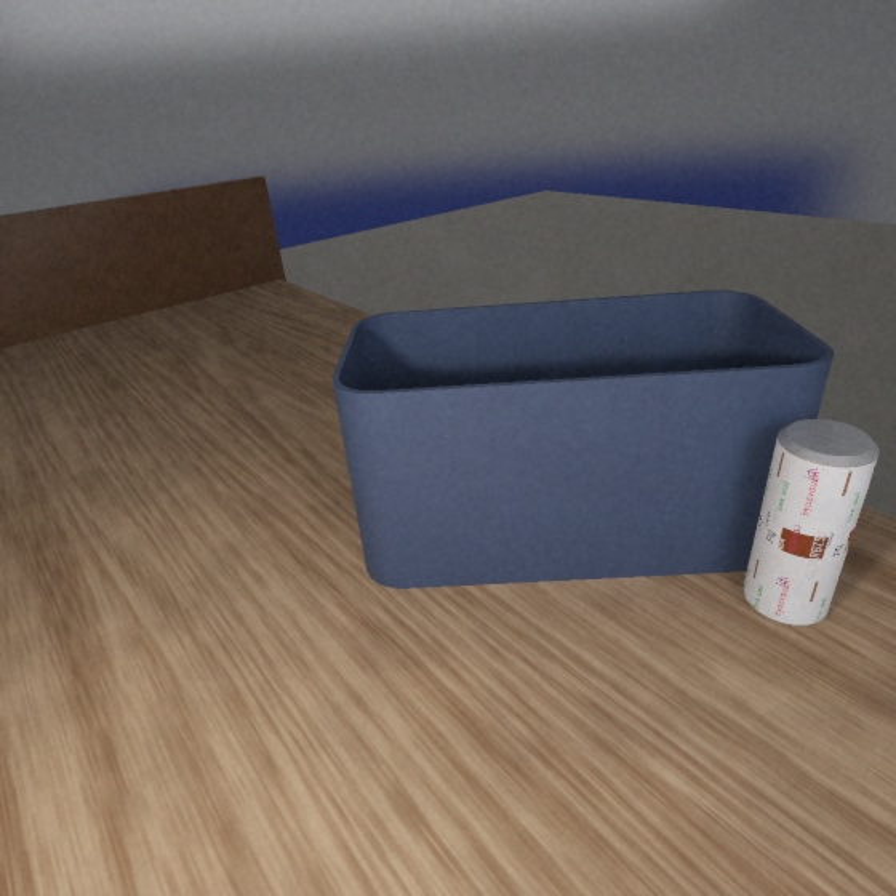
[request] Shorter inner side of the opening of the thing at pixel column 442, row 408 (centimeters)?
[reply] 15 cm
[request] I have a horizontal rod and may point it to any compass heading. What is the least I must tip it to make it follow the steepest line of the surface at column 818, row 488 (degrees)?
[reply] 90°
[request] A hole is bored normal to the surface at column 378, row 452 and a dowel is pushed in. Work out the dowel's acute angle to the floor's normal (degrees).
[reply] 90°
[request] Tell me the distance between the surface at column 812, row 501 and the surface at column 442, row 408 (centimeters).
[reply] 23 cm
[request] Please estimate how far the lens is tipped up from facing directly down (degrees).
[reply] 60°
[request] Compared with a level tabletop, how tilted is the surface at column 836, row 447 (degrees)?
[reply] 0°
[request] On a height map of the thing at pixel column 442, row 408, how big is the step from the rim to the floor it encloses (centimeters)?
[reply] 16 cm
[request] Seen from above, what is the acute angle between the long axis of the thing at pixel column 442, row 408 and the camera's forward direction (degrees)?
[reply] 87°
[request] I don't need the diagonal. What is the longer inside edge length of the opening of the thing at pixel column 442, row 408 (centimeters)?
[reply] 32 cm
